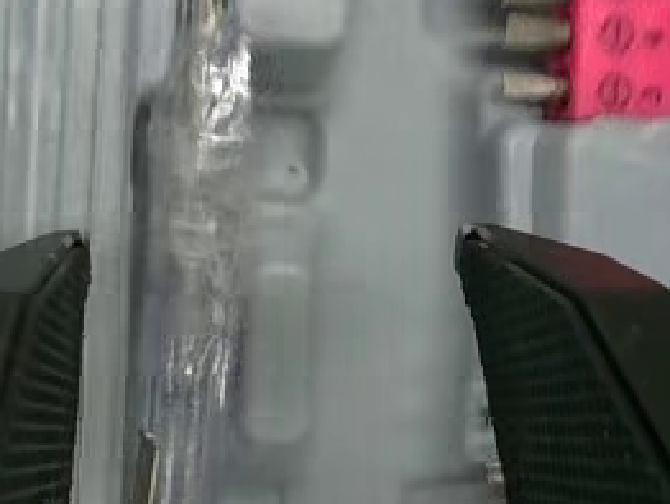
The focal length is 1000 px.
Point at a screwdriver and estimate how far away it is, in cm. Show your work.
Pixel: (193, 300)
Edges: (147, 136), (247, 142)
Span in pixels = √((247 − 147)² + (142 − 136)²) = 100 px
Physical span ≈ 1.3 cm
Depth = focal length × physical span ÷ span in pixels = 1000 × 1.3 ÷ 100 = 13.0 cm
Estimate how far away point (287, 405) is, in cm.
13.8
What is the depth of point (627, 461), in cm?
6.7
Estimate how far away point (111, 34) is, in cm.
13.0
